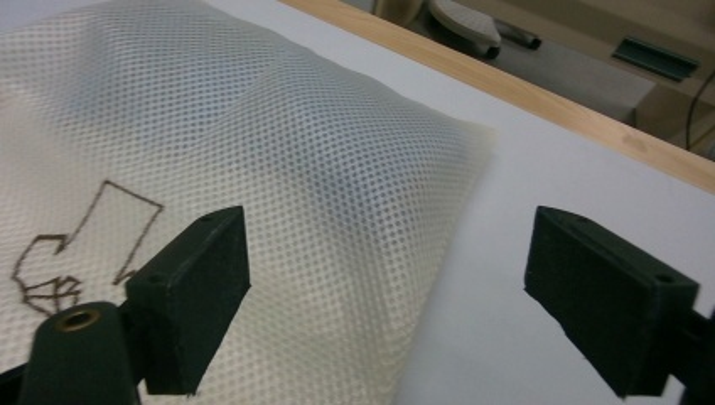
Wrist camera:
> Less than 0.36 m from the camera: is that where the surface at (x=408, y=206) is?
Yep
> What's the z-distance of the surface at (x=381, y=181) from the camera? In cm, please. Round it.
19
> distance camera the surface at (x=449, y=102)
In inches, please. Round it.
12
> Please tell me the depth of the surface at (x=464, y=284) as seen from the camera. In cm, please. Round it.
19
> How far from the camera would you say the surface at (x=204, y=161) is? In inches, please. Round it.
7
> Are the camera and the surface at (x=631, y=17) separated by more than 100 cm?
Nope
